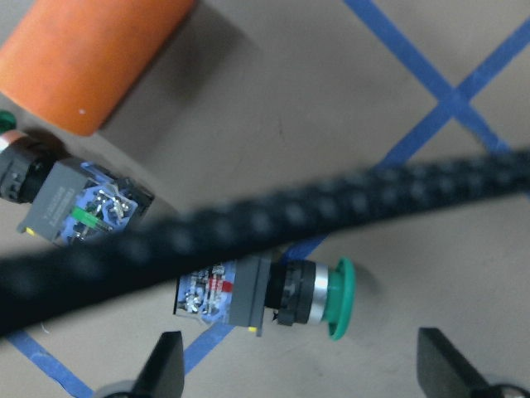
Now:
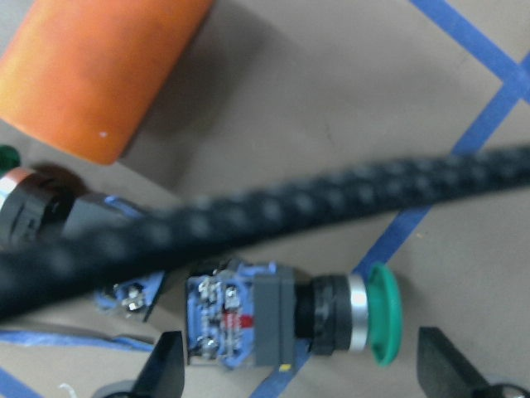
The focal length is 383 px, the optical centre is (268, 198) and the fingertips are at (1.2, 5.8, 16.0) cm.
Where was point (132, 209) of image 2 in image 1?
[104, 174]
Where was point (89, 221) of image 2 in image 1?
[65, 183]
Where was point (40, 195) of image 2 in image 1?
[27, 155]
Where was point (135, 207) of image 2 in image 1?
[108, 174]
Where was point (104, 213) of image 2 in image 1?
[78, 176]
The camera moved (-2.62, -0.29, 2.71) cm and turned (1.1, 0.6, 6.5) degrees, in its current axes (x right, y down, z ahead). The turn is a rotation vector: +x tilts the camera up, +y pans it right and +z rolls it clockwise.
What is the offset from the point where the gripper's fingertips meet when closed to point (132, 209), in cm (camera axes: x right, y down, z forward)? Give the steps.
Match in image 1: (104, 174)
Lens distortion: small
With the camera's turn undone = (104, 174) rotated by (-1.1, -0.6, -6.5) degrees = (98, 200)
Parallax in x = 98 - 132 = -34 px
Pixels from centre = 98 - 268 = -170 px
Depth = (focal length · move right - pixels from centre · move ahead) / parallax = (383 · (-2.62) - (-170) · 2.71) / (-34) = (-1003.46 - (-460.7)) / (-34) = -542.76 / (-34) = 16.0 cm
Right of the camera = (x - centre x) · depth / focal length = (132 - 268) · 16.0 / 383 = -5.7 cm
Down from the camera = (y - centre y) · depth / focal length = (209 - 198) · 16.0 / 383 = 0.5 cm
From the fingertips = (right, down, depth) - fingertips = (-5.7, 0.5, 16.0) - (1.2, 5.8, 16.0) = (-6.9, -5.3, 0.0) cm
Between the fingers? no
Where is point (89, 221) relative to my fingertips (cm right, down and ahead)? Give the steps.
Match in image 1: (65, 183)
Lens distortion: small
With the camera's turn undone = (65, 183) rotated by (-1.1, -0.6, -6.5) degrees = (60, 214)
Parallax in x = 60 - 89 = -29 px
Pixels from centre = 60 - 268 = -208 px
Depth = (focal length · move right - pixels from centre · move ahead) / parallax = (383 · (-2.62) - (-208) · 2.71) / (-29) = (-1003.46 - (-563.68)) / (-29) = -439.78 / (-29) = 15.2 cm
Right of the camera = (x - centre x) · depth / focal length = (89 - 268) · 15.2 / 383 = -7.1 cm
Down from the camera = (y - centre y) · depth / focal length = (221 - 198) · 15.2 / 383 = 0.9 cm
From the fingertips = (right, down, depth) - fingertips = (-7.1, 0.9, 15.2) - (1.2, 5.8, 16.0) = (-8.3, -4.9, -0.8) cm
Between the fingers? no
